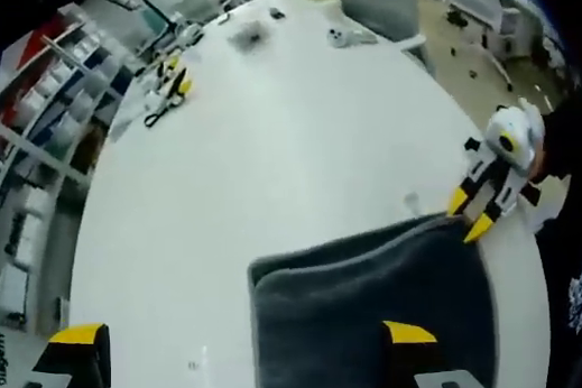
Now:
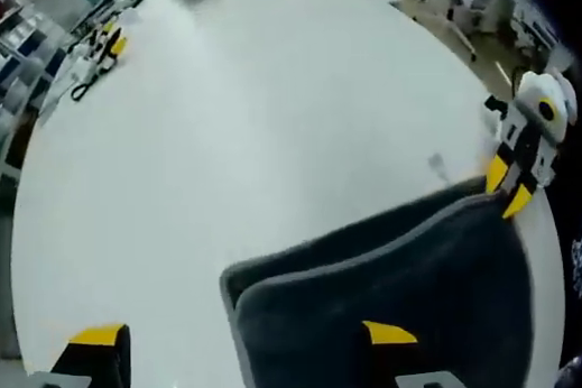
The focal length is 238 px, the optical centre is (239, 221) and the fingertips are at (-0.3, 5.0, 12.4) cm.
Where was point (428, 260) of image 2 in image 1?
[387, 269]
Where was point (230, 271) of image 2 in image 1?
[255, 263]
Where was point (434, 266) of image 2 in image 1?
[392, 274]
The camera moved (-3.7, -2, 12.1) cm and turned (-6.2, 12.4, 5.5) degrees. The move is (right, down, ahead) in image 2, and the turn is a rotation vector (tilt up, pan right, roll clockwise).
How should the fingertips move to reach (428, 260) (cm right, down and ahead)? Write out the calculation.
Match in image 1: (387, 269)
Lens distortion: too large to triangulate
Estimated depth: about 15.7 cm
Right of the camera: about 16.6 cm
Down from the camera: about 3.5 cm
From the fingertips = (right, down, depth) - fingertips = (16.6, 3.5, 15.7) - (-0.3, 5.0, 12.4) = (16.9, -1.5, 3.3) cm
Between the fingers? no
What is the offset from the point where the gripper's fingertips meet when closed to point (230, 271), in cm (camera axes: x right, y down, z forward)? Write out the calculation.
Match in image 1: (255, 263)
Lens distortion: small
With the camera's turn undone = (255, 263) rotated by (6.2, -12.4, -5.5) degrees = (206, 238)
Parallax in y = 238 - 271 = -33 px
Pixels from centre = 238 - 221 = 17 px
Depth = (focal length * move down - pixels from centre * move ahead) / parallax = (238 * (-2) - 17 * 12.1) / (-33) = (-476 - 205.7) / (-33) = -681.7 / (-33) = 20.7 cm
Right of the camera: about -0.8 cm
Down from the camera: about 4.5 cm
From the fingertips = (right, down, depth) - fingertips = (-0.8, 4.5, 20.7) - (-0.3, 5.0, 12.4) = (-0.5, -0.5, 8.3) cm
Between the fingers? no
